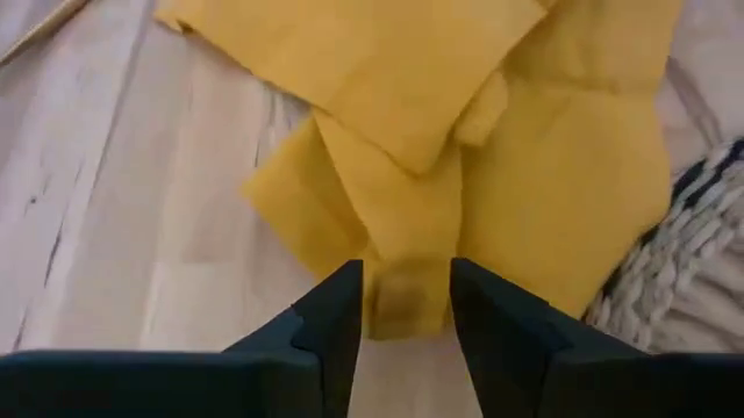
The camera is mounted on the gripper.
to point at the thin wooden stick at pixel 48,24 how must the gripper move in left right and up down -> 0.216 m to the left and 0.086 m up to line up with the thin wooden stick at pixel 48,24.
Tell me the sideways offset of the cloth at pixel 378,193 relative to the end effector. -> Around 0.009 m to the left.
Ignoring left-right and up-down, how far ahead of the fingers along the tool axis is the cloth at pixel 378,193? -> Roughly 0.027 m ahead of the tips.
Based on the wrist camera, what up or down move of the end effector aligns it with the cloth at pixel 378,193? -> You need 0.017 m up.
